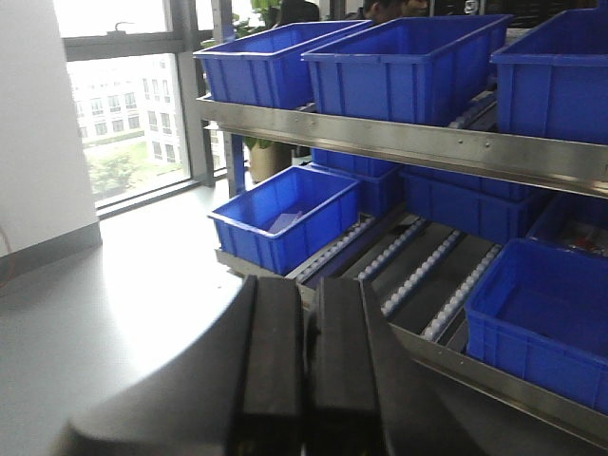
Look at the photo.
Question: How far off is pixel (286, 50) from whoever took this picture, in m? Tell me briefly.
Answer: Approximately 1.29 metres.

Question: What's the spatial distance between pixel (410, 34) and pixel (187, 247), in m? Tell me briefly.
Answer: Around 1.28 metres.

Question: which is nearer, pixel (89, 142) or pixel (313, 219)
Tell me briefly.
Answer: Going with pixel (313, 219).

Question: Which is further into the scene, pixel (357, 373) or pixel (187, 247)? Answer in a sentence.
Answer: Pixel (187, 247) is the farther one.

Question: Camera-to-pixel (537, 41) range, in m? Tell me briefly.
Answer: Roughly 1.05 metres.

